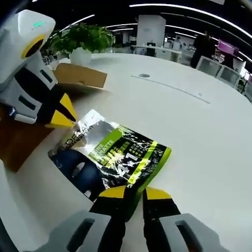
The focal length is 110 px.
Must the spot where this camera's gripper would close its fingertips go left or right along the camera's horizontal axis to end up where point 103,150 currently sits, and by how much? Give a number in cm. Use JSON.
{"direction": "left", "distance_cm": 5.3}

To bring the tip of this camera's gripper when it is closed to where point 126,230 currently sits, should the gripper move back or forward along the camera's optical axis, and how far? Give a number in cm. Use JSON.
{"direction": "back", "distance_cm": 4.2}

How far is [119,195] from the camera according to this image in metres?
0.08

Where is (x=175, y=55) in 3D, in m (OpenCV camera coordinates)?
(1.307, -2.027, 2.417)

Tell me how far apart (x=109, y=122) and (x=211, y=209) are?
0.707 feet

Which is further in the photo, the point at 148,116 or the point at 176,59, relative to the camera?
the point at 176,59

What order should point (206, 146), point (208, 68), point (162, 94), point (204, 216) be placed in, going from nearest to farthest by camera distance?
point (204, 216) → point (206, 146) → point (162, 94) → point (208, 68)

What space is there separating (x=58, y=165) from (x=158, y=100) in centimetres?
24.8

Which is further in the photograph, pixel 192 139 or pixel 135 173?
pixel 192 139

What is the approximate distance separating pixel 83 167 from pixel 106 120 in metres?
0.10

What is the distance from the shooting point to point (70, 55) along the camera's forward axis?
510 millimetres

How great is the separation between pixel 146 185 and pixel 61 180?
0.11 meters

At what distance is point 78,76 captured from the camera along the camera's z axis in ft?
0.63

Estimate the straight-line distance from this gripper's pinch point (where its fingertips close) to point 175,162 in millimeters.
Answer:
54

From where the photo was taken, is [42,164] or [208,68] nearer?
[42,164]

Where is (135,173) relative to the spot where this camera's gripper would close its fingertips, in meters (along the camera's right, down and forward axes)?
(-0.010, -0.006, 0.006)

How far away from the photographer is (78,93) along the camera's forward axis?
292 millimetres

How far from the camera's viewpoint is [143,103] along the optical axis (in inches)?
9.71

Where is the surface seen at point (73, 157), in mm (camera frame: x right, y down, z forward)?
(-76, 44, 143)

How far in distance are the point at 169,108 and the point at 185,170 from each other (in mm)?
149

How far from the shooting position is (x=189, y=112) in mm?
225

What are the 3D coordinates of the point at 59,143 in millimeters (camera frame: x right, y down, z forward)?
(-114, 27, 165)

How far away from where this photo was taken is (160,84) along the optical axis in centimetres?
33.7

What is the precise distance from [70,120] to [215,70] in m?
2.07

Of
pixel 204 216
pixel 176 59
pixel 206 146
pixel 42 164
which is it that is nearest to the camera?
pixel 204 216

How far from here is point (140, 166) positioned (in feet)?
0.44

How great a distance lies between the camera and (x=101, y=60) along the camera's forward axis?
0.67m
